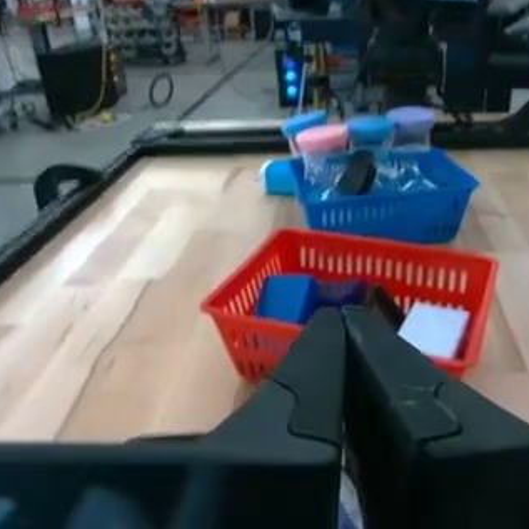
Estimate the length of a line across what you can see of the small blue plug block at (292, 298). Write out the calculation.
Physical size ≈ 3.9 cm
Edges: (258, 295), (318, 301)
Size in pixels = √((318 − 258)² + (301 − 295)²) = 60 px
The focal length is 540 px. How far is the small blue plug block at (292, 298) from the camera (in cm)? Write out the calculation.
Depth = focal length × physical size / size in pixels = 540 × 3.9 / 60 = 35.1 cm
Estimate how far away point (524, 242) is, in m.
0.472
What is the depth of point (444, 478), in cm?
5.2
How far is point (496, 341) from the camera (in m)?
0.355
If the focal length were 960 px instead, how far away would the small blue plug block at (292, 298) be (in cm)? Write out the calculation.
Depth = focal length × physical size / size in pixels = 960 × 3.9 / 60 = 62.4 cm
